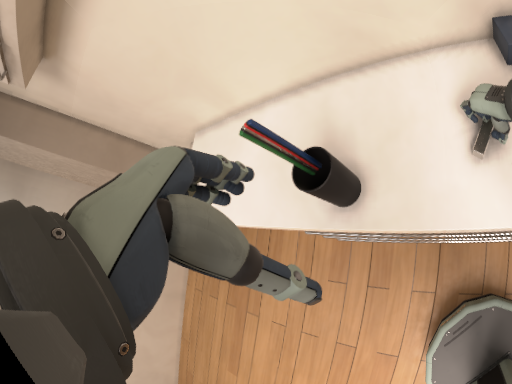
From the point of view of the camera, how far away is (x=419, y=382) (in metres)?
0.775

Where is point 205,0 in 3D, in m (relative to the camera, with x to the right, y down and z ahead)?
(-0.099, -0.374, 0.364)

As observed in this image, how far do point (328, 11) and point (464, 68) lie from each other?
294 millimetres

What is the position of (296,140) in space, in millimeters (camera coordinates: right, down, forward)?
(100, -127, 584)

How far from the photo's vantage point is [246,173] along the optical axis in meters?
0.171

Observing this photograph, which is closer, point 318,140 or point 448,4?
point 448,4

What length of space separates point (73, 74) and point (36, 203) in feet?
5.088

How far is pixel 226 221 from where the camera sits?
88 millimetres

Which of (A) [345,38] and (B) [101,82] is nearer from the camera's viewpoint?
(A) [345,38]

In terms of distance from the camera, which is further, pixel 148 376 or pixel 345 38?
pixel 148 376

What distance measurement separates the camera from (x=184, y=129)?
982 millimetres

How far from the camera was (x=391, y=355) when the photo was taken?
0.947m

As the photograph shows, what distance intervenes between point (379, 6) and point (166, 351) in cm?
302.0

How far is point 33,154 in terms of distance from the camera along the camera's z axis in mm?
904

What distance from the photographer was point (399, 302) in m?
1.026

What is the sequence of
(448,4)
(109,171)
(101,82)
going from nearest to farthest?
(448,4), (101,82), (109,171)

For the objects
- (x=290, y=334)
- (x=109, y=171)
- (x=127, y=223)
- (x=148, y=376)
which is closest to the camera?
(x=127, y=223)

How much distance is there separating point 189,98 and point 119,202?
765mm

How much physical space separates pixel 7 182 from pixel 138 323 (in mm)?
2318

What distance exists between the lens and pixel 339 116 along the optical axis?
20.01 inches

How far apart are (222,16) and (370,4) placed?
0.960 feet

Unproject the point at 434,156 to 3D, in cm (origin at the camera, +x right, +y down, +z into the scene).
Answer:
(31.2, -6.2, 34.1)

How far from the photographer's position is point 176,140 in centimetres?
111.3
